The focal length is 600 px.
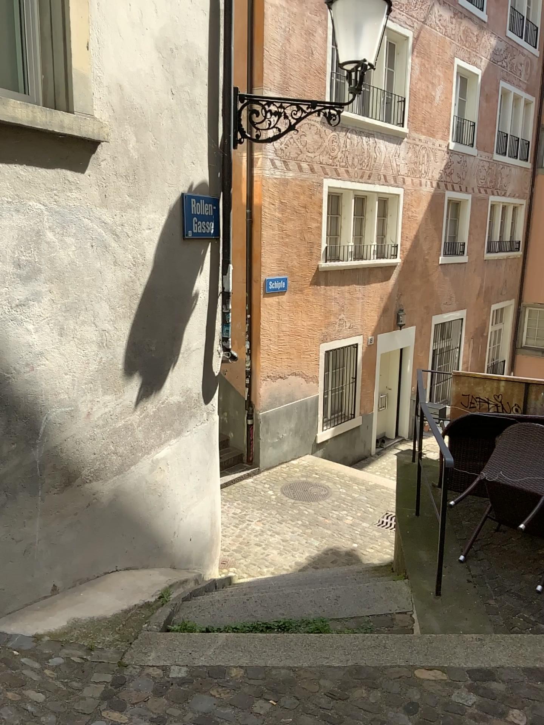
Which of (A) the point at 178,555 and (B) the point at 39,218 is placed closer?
(B) the point at 39,218

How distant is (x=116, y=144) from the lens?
134 inches

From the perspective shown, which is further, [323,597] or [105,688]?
[323,597]

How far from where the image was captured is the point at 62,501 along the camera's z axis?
11.1 feet

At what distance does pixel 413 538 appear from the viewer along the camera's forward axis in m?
4.38

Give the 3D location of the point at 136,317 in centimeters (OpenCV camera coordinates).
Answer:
(-86, -27, 380)

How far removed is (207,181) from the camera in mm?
4355

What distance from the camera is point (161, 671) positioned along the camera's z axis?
276 cm

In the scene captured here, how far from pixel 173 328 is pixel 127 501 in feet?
3.91

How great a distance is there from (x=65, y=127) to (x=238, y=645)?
265cm

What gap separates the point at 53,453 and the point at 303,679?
1706 millimetres

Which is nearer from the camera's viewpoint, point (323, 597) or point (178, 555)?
point (323, 597)

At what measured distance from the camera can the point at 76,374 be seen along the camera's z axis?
333cm

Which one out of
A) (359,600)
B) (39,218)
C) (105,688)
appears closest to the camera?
(105,688)

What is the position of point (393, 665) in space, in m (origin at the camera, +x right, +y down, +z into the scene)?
(0.57, 1.44, 2.85)

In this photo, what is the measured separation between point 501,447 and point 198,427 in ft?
7.28

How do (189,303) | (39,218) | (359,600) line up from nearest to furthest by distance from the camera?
(39,218) → (359,600) → (189,303)

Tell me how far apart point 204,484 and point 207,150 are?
2559 mm

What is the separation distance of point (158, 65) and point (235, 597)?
3.31m

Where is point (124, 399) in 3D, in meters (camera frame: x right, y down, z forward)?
(-0.93, 0.24, 3.79)

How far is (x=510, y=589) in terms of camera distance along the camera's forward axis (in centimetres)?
366

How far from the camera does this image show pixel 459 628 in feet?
10.5

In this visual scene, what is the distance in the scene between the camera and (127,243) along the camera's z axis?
3.61m
